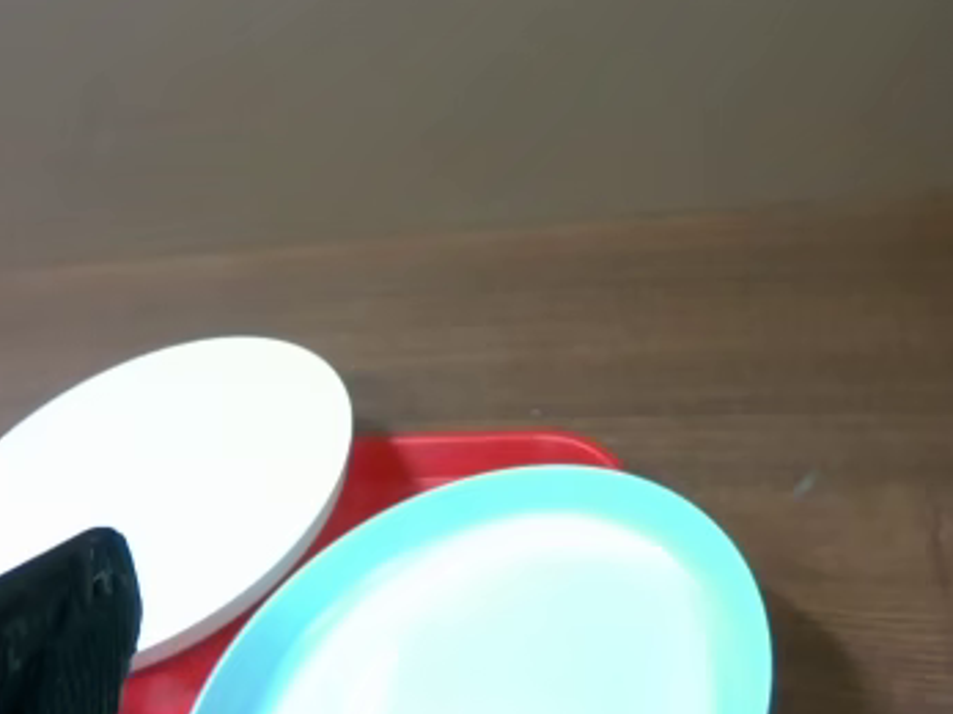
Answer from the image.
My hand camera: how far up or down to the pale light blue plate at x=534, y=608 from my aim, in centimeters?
Looking through the wrist camera, the vertical separation between the gripper's forward line and the pale light blue plate is 17.8 centimeters down.
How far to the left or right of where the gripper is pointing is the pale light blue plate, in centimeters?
To line the gripper up with the pale light blue plate, it needs to move 1.2 centimeters to the left.
